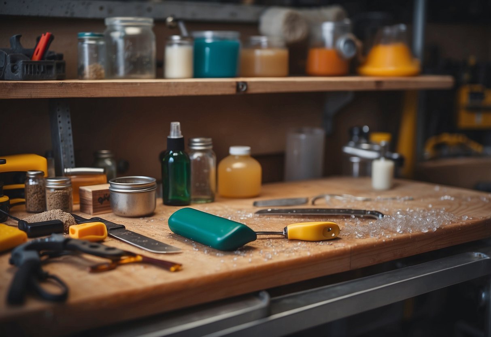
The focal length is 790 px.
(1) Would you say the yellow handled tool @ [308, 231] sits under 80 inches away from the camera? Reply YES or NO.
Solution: YES
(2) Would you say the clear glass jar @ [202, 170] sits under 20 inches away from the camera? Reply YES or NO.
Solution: NO
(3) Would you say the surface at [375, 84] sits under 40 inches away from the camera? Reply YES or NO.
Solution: NO
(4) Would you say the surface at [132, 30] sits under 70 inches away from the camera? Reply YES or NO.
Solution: YES
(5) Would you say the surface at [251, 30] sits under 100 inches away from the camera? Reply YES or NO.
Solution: YES
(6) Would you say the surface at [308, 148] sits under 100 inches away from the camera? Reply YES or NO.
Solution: YES
